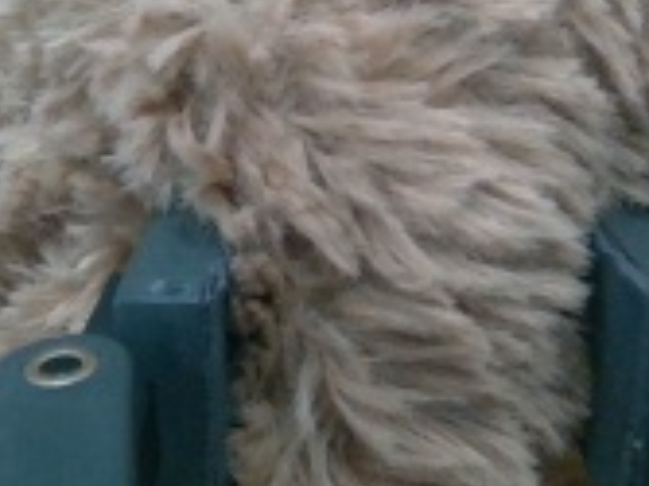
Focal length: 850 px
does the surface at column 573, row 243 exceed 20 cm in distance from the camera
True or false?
false
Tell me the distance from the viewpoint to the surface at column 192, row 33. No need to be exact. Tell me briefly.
It's 8 cm away.
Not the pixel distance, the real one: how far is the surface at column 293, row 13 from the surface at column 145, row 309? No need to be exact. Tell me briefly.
Roughly 3 cm in a straight line.
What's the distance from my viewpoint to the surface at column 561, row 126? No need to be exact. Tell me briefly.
About 8 cm.
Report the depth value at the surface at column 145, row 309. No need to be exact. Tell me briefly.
Around 7 cm.
